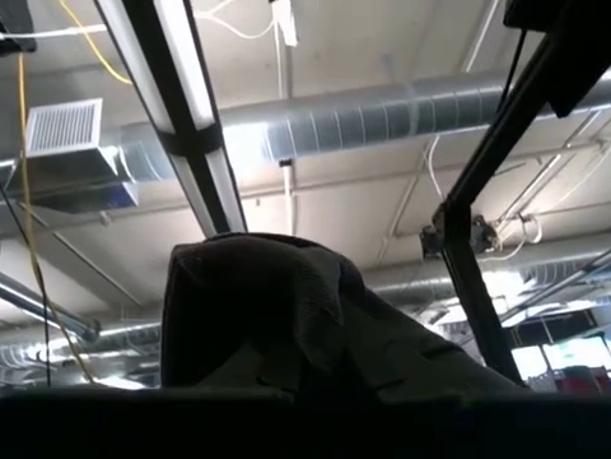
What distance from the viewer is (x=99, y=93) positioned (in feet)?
6.767

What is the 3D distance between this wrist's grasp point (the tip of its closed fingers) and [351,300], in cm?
1.8

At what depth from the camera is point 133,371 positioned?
4.790 meters

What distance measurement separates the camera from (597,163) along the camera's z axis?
337.7 centimetres

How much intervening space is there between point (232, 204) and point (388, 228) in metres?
2.370

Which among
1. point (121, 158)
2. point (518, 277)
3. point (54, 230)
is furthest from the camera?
point (518, 277)

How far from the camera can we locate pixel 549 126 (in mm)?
2992

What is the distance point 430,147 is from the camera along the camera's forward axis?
292.8cm

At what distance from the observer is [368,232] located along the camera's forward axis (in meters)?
3.786

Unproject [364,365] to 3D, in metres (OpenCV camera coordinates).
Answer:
(0.010, 0.022, 0.068)

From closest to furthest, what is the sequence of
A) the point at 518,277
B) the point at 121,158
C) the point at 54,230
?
the point at 121,158
the point at 54,230
the point at 518,277

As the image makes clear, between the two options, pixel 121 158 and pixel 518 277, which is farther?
pixel 518 277

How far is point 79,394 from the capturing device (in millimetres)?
33

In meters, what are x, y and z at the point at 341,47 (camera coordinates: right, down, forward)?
(0.177, -0.903, 2.073)

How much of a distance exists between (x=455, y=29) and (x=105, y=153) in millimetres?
1793

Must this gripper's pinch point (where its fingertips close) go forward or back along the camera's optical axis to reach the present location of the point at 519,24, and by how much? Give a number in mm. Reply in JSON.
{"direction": "forward", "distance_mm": 306}

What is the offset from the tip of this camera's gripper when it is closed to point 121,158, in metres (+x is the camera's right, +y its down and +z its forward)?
(-0.846, -0.344, 1.720)

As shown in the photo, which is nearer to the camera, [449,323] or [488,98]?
[488,98]

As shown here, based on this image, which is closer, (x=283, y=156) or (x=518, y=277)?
(x=283, y=156)

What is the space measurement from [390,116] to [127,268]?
2.656m

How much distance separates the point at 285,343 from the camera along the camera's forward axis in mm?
71

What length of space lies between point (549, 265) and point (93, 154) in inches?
168.04

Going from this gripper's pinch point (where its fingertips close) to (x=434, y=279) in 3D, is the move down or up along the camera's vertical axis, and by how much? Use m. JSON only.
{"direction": "down", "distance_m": 0.494}

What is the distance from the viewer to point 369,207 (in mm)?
3455

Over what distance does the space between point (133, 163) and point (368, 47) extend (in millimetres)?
1293

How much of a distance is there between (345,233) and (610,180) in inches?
89.48

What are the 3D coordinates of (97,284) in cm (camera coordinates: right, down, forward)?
(-192.2, 51.1, 365.6)
